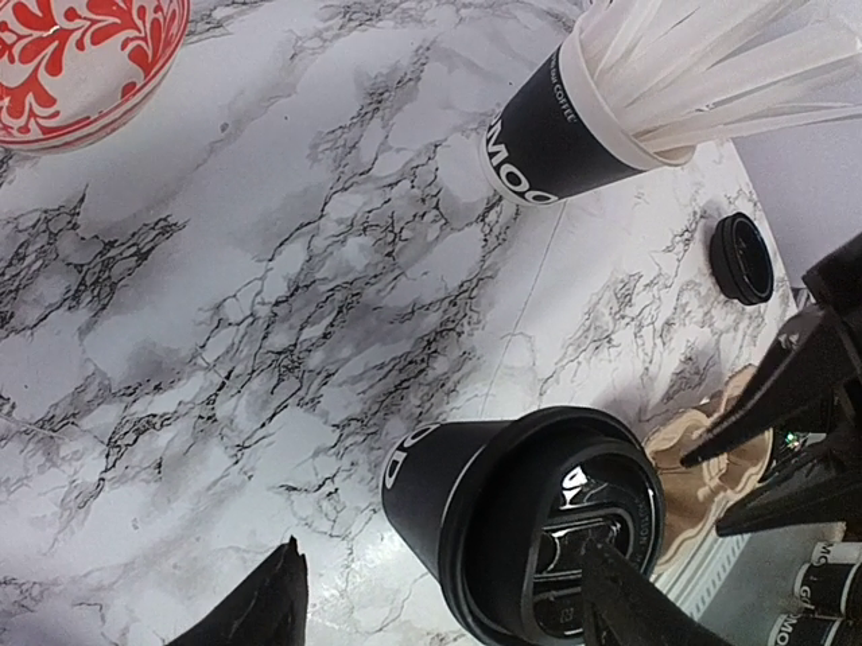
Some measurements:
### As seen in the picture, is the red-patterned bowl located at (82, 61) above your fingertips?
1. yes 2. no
1. yes

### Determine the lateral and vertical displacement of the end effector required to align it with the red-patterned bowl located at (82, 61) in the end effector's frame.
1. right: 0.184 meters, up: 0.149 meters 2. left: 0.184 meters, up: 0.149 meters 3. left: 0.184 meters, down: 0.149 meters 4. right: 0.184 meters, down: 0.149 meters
2. left: 0.184 meters, up: 0.149 meters

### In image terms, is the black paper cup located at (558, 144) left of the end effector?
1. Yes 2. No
2. No

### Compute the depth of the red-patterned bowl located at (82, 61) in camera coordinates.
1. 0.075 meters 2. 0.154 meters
2. 0.154 meters

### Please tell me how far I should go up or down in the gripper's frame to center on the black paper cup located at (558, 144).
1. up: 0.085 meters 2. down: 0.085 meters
1. up: 0.085 meters

